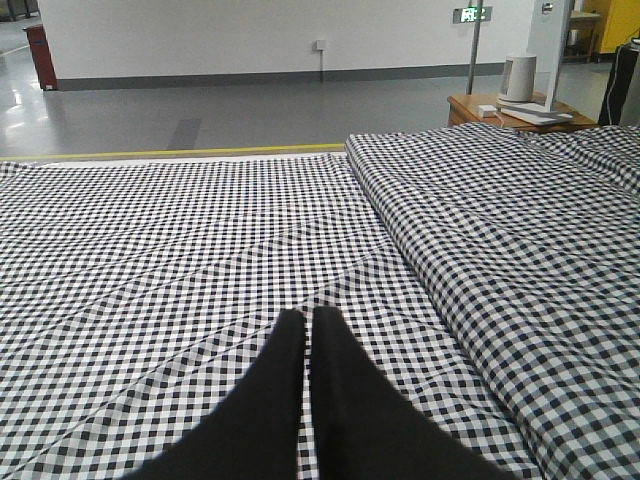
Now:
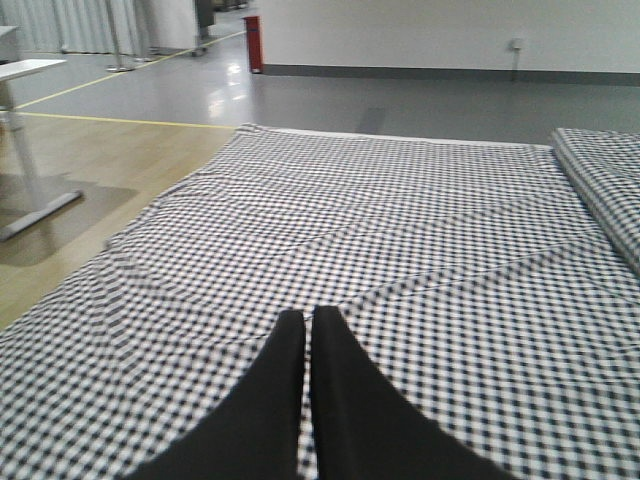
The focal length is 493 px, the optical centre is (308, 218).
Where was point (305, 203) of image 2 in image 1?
[74, 262]
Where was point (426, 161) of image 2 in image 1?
[223, 185]
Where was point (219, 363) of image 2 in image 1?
out of view
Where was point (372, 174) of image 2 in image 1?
[161, 209]
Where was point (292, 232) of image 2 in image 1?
[49, 307]
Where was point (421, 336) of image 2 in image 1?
hidden
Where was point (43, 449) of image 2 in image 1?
out of view
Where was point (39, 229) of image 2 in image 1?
out of view
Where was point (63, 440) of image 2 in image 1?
out of view
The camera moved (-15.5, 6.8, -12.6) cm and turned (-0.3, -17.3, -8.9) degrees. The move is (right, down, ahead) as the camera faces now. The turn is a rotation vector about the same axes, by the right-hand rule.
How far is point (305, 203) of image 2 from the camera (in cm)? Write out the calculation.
Match in image 1: (74, 262)
Lens distortion: small
Corrected for the turn = (74, 262) rotated by (0.3, 17.3, 8.9) degrees = (234, 233)
Shift in x = 234 - 305 = -71 px
Pixels from centre = 234 - 308 = -74 px
Depth = (focal length * move right - pixels from centre * move ahead) / shift = (493 * (-15.5) - (-74) * (-12.6)) / (-71) = (-7641.5 - 932.4) / (-71) = -8573.9 / (-71) = 120.8 cm
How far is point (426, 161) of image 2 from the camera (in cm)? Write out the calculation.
Match in image 1: (223, 185)
Lens distortion: small
Corrected for the turn = (223, 185) rotated by (0.3, 17.3, 8.9) degrees = (379, 181)
Shift in x = 379 - 426 = -47 px
Pixels from centre = 379 - 308 = 71 px
Depth = (focal length * move right - pixels from centre * move ahead) / shift = (493 * (-15.5) - 71 * (-12.6)) / (-47) = (-7641.5 - (-894.6)) / (-47) = -6746.9 / (-47) = 143.6 cm
